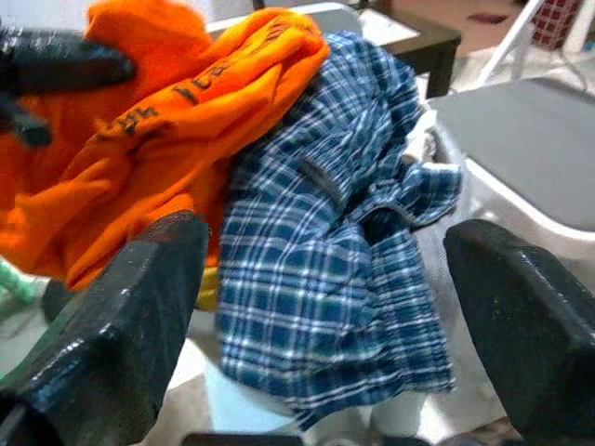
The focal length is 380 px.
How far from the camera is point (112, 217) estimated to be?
23.4 cm

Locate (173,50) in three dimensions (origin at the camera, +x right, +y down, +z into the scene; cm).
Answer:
(-8.5, -11.6, 25.7)

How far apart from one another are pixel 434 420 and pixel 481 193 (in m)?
0.46

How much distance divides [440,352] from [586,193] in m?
0.46

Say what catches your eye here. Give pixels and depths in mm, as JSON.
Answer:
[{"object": "plaid cloth", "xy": [325, 261], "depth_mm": 211}]

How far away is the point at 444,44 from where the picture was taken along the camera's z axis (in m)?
0.86

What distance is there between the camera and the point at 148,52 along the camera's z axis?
249 millimetres

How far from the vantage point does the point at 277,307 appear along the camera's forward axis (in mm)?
205

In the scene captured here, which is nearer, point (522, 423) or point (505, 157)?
point (522, 423)

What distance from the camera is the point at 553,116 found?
2.191 feet

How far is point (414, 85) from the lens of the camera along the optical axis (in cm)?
35.3

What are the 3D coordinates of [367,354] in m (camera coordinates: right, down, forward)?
(0.038, 0.072, 0.200)

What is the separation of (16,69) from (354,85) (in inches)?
9.75

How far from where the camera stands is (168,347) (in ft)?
0.24

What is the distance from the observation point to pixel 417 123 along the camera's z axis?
1.141ft

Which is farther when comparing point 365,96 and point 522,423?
point 365,96

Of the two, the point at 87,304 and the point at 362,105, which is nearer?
the point at 87,304

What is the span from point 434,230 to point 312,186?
89 mm
